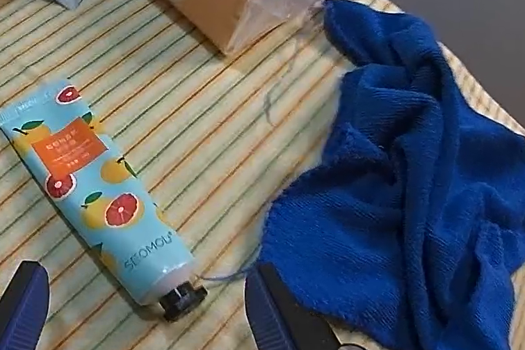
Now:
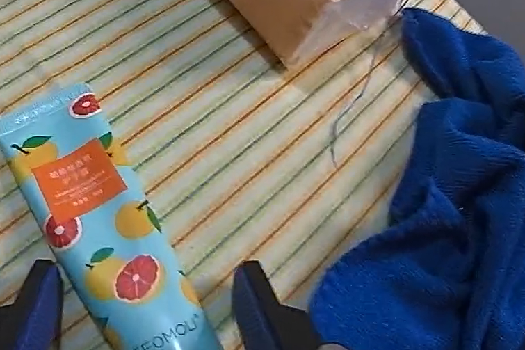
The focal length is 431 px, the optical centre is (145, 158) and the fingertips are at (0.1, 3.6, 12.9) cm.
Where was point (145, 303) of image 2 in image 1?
[129, 226]
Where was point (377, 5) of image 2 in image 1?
out of view
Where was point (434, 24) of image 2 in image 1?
[353, 10]
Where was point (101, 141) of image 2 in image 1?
[83, 119]
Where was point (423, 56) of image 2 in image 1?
[342, 35]
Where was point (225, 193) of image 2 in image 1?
[184, 151]
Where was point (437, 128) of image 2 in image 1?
[356, 89]
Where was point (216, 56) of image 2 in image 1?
[168, 51]
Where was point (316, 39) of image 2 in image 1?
[246, 29]
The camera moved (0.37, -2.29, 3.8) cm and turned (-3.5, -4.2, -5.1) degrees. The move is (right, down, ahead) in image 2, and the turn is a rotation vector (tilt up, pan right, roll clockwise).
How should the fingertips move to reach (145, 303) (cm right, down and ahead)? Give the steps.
In image 1: (129, 226)
Lens distortion: small
Corrected for the turn = (129, 226) rotated by (3.5, 4.2, 5.1) degrees = (156, 199)
Parallax in y = 199 - 303 = -104 px
Pixels from centre = 199 - 158 = 41 px
Depth = (focal length * move down - pixels from centre * move ahead) / parallax = (431 * (-2.29) - 41 * 3.8) / (-104) = (-986.99 - 155.8) / (-104) = -1142.79 / (-104) = 11.0 cm
Right of the camera = (x - centre x) * depth / focal length = (145 - 145) * 11.0 / 431 = 0.0 cm
Down from the camera = (y - centre y) * depth / focal length = (303 - 158) * 11.0 / 431 = 3.7 cm
Offset = (right, down, depth) - fingertips = (0.0, 3.7, 11.0) - (0.1, 3.6, 12.9) = (-0.1, 0.1, -1.9) cm
Between the fingers? yes
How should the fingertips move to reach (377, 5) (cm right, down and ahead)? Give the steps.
In image 1: out of view, so can't triangulate
Depth ~ 14.8 cm
Right of the camera ~ 9.4 cm
Down from the camera ~ -6.2 cm
Offset = (right, down, depth) - fingertips = (9.4, -6.2, 14.8) - (0.1, 3.6, 12.9) = (9.3, -9.8, 1.9) cm
Between the fingers? no
